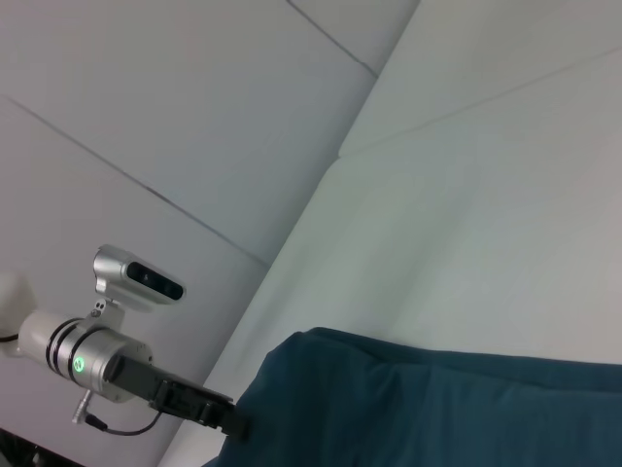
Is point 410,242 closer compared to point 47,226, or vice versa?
point 410,242

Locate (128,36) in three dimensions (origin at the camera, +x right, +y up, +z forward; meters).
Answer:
(-0.298, 0.316, 0.942)

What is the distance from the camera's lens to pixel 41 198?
894mm

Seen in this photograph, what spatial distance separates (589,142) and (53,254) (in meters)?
0.757

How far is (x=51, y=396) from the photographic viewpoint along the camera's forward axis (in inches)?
34.06

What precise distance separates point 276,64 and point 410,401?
73.6 centimetres

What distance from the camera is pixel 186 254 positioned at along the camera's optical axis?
3.201 ft

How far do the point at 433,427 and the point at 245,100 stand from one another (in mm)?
733

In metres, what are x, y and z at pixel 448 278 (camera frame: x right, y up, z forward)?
(0.116, -0.037, 0.518)

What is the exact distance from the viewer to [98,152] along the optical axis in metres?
0.926

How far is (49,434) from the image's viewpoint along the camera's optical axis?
85.7 centimetres

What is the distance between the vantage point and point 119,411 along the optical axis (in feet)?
2.977

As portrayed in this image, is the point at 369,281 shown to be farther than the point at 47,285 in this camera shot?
No

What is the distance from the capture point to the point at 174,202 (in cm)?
97.0

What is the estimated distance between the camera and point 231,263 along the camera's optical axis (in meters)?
1.004

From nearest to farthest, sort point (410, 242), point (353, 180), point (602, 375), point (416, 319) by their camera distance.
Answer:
point (602, 375) → point (416, 319) → point (410, 242) → point (353, 180)

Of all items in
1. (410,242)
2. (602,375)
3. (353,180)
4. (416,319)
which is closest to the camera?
(602,375)

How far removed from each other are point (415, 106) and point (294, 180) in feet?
0.963

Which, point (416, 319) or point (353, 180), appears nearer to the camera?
point (416, 319)

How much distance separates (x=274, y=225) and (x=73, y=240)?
0.324 m

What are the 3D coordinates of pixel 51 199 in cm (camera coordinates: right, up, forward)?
(-40.2, 5.5, 89.9)

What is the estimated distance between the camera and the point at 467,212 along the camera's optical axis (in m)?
0.553

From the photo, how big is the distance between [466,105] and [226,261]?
1.612ft
